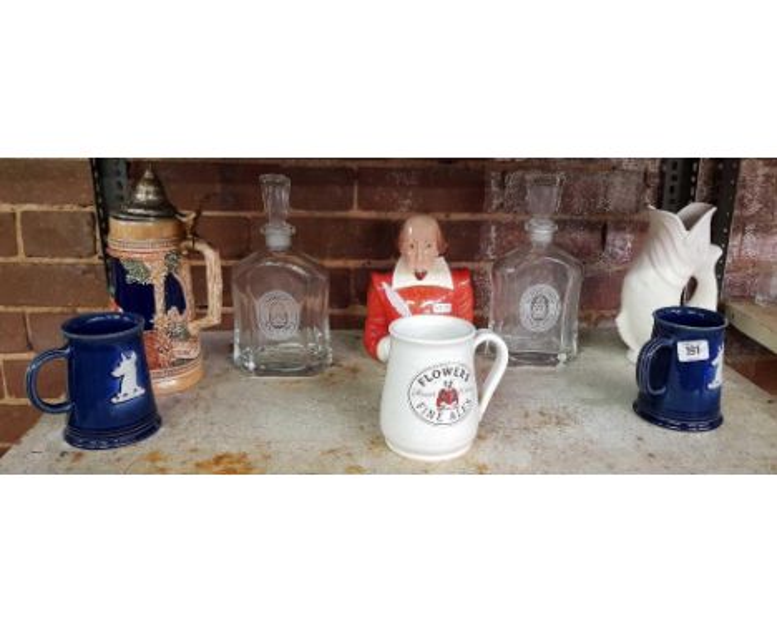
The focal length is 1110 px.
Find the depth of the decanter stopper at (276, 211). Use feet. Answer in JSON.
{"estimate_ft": 4.2}
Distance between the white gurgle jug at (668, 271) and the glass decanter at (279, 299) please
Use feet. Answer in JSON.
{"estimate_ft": 1.5}
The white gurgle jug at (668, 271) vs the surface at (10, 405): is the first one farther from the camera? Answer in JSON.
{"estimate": false}
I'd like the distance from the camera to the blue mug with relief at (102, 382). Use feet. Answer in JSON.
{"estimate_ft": 3.6}
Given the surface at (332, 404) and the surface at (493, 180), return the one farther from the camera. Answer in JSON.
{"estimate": "surface at (493, 180)"}
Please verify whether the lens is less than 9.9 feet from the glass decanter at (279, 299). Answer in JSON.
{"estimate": true}
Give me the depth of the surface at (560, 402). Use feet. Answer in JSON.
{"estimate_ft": 3.9}
